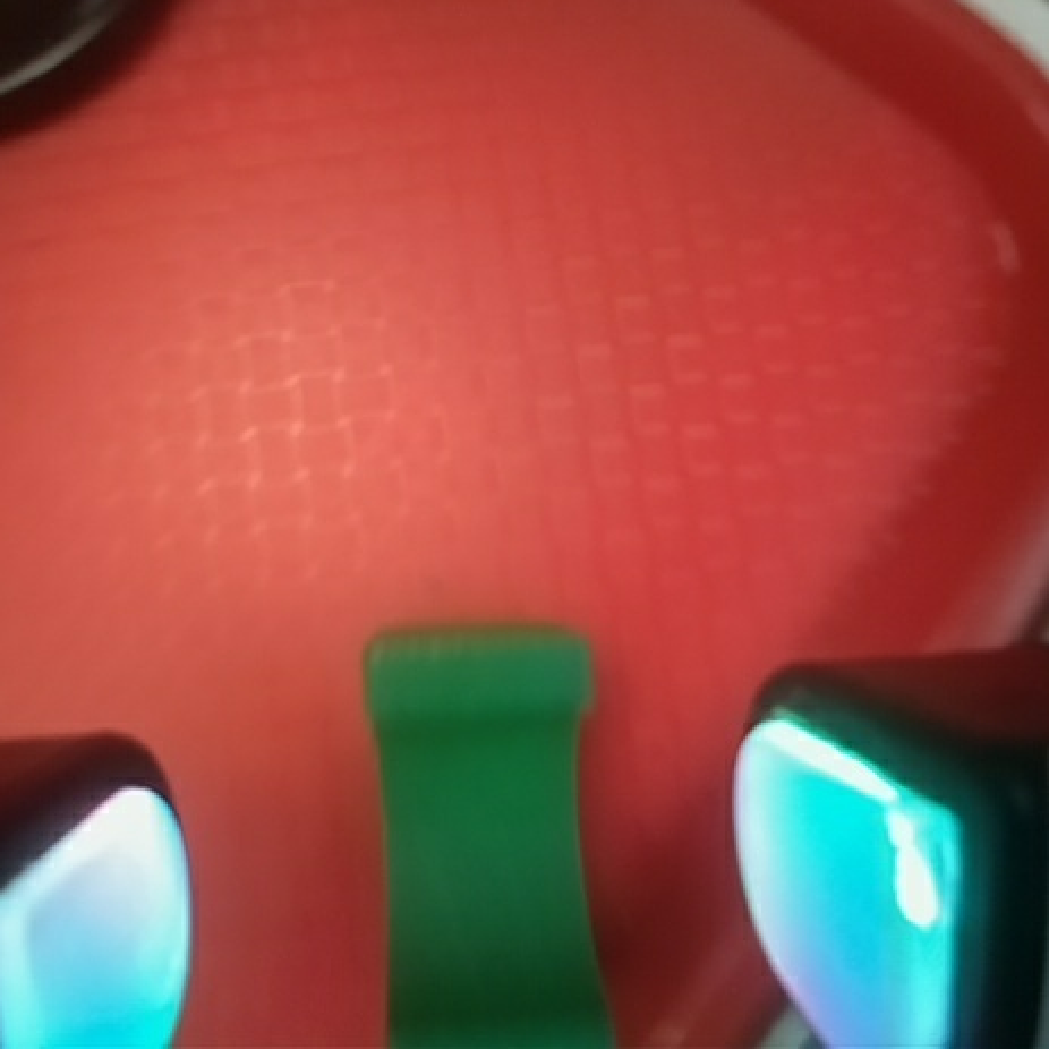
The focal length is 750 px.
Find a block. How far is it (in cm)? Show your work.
Pixel: (481, 832)
Opposite edges: (385, 846), (582, 835)
Size in the image = √((582 − 385)² + (846 − 835)²) = 197 px
Actual size ≈ 2.8 cm
Distance from the camera = focal length × actual size ÷ size in the image = 750 × 2.8 ÷ 197 = 10.7 cm
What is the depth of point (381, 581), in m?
0.128
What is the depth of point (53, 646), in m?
0.126
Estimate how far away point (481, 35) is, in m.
0.140
